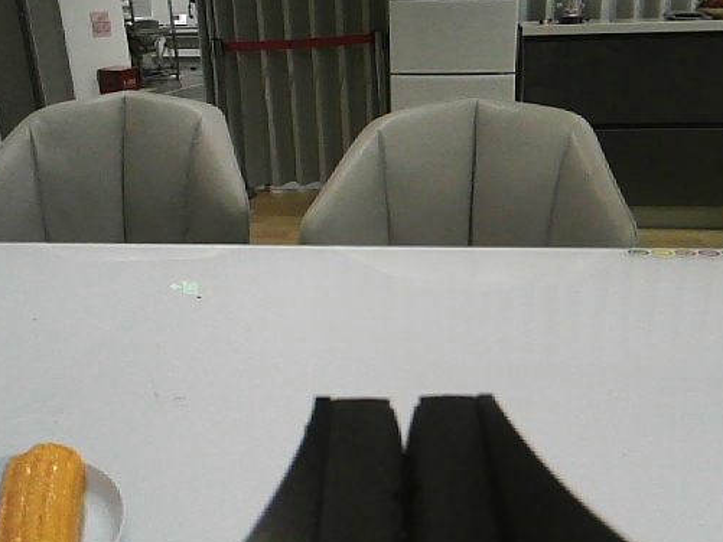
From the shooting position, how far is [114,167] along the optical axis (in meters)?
1.271

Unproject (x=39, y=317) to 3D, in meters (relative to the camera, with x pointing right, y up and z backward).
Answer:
(-0.332, -0.048, -0.757)

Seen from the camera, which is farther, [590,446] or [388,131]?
[388,131]

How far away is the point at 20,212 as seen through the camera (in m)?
1.226

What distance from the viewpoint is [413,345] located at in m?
0.665

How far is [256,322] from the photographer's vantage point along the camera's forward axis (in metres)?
0.725

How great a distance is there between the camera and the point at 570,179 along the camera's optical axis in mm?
992

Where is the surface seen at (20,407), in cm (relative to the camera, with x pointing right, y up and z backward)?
(-27.3, -10.9, -59.2)

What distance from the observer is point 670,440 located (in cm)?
51.0

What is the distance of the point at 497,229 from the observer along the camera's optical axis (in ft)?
3.474

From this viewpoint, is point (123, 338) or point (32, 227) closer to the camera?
point (123, 338)

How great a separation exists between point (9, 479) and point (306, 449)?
0.398 metres

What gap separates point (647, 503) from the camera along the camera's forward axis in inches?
17.68

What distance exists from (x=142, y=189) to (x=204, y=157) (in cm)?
14.4

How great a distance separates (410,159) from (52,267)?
1.688 feet

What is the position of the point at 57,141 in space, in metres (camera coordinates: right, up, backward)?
(-0.519, 0.221, -1.245)

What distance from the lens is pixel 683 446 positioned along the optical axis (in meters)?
0.504

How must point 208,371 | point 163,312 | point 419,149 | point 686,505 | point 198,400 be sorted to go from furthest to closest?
1. point 419,149
2. point 163,312
3. point 208,371
4. point 198,400
5. point 686,505

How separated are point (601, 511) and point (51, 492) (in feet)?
1.082

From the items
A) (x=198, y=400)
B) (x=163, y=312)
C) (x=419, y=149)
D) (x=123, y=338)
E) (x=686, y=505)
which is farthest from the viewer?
(x=419, y=149)

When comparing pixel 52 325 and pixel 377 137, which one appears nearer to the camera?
pixel 52 325

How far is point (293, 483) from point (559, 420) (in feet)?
1.573

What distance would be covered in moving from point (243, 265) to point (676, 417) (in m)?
0.528
